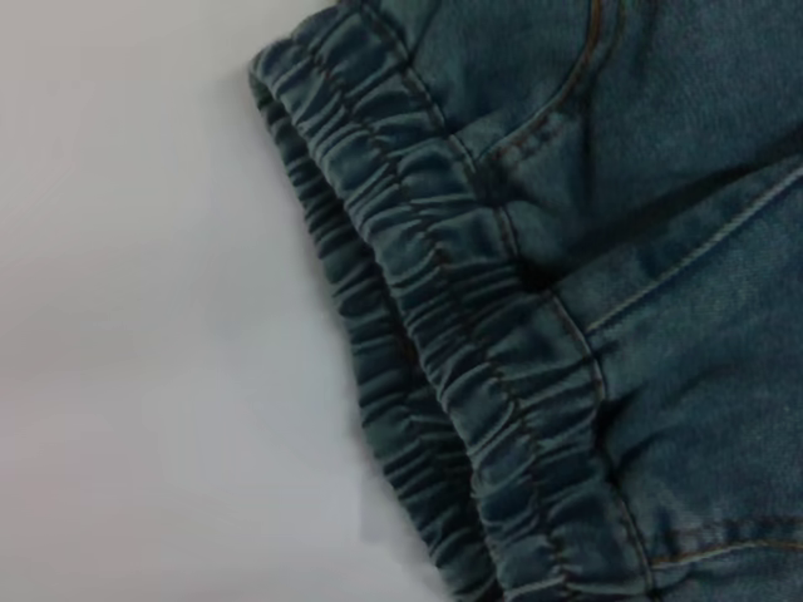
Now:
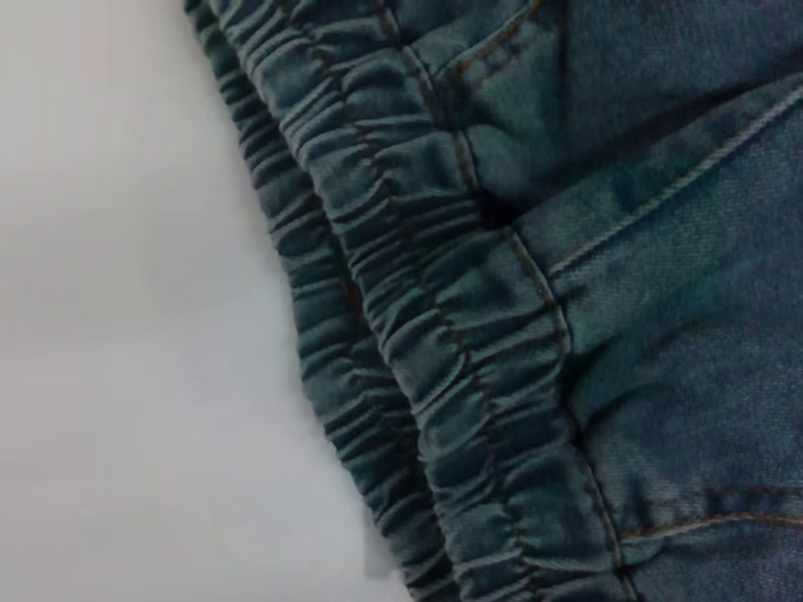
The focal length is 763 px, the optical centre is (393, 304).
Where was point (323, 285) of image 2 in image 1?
[380, 341]
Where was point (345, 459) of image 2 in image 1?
[402, 497]
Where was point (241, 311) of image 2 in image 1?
[306, 365]
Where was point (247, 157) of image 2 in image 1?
[312, 231]
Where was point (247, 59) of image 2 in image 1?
[316, 149]
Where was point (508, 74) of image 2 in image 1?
[540, 158]
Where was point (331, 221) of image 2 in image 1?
[390, 286]
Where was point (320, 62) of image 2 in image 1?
[378, 150]
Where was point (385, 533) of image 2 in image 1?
[439, 565]
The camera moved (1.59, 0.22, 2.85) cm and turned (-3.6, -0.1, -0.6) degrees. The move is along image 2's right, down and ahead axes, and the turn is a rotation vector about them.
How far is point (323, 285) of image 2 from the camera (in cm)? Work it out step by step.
In image 1: (380, 341)
Lens distortion: small
Corrected for the turn = (380, 341) rotated by (3.6, 0.1, 0.6) degrees = (381, 293)
Disparity in x = 381 - 323 = 58 px
Pixels from centre = 381 - 393 = -12 px
Depth = (focal length · move right - pixels from centre · move ahead) / disparity = (763 · 1.59 - (-12) · 2.85) / 58 = (1213.17 - (-34.2)) / 58 = 1247.37 / 58 = 21.5 cm
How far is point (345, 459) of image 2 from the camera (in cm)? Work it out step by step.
In image 1: (402, 497)
Lens distortion: small
Corrected for the turn = (402, 497) rotated by (3.6, 0.1, 0.6) degrees = (401, 447)
Disparity in x = 401 - 345 = 56 px
Pixels from centre = 401 - 393 = 8 px
Depth = (focal length · move right - pixels from centre · move ahead) / disparity = (763 · 1.59 - 8 · 2.85) / 56 = (1213.17 - 22.8) / 56 = 1190.37 / 56 = 21.3 cm
